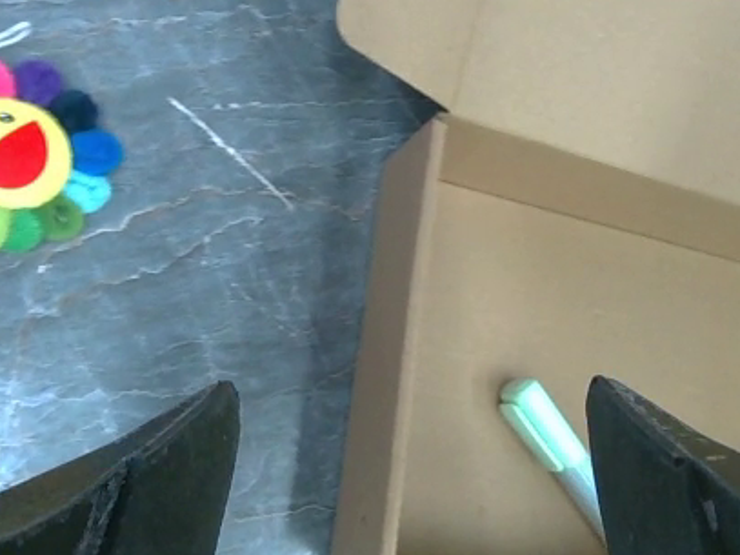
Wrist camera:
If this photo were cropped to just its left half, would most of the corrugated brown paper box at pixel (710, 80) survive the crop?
No

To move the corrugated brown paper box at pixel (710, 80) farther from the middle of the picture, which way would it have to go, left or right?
Right

